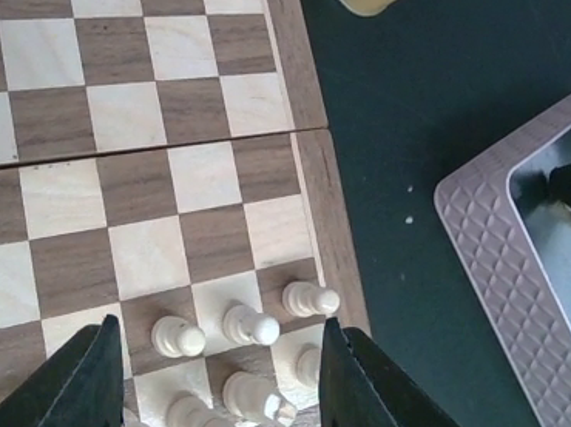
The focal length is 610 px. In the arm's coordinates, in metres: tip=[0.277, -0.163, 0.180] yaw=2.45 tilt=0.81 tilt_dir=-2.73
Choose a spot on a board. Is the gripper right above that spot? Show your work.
Board: at (33, 85)
Spot straight below the gripper: (56, 325)
Offset right in the picture ≈ -0.016 m
Offset up in the picture ≈ 0.092 m
Picture right, in the arm's axes = (cos(yaw), sin(yaw)) = (cos(2.45), sin(2.45)) = (-0.770, 0.638)
Picture up, in the arm's axes = (-sin(yaw), cos(yaw)) = (-0.638, -0.770)
Move = offset right × picture right + offset up × picture up = -0.016 × (-0.770, 0.638) + 0.092 × (-0.638, -0.770) = (-0.046, -0.081) m
Target = tip + move = (0.277, -0.163) + (-0.046, -0.081) = (0.231, -0.244) m
Distance to move = √((-0.046)² + (-0.081)²) = 0.093 m
Lined up (within 0.02 m)? 0.093 ≥ 0.02, so no
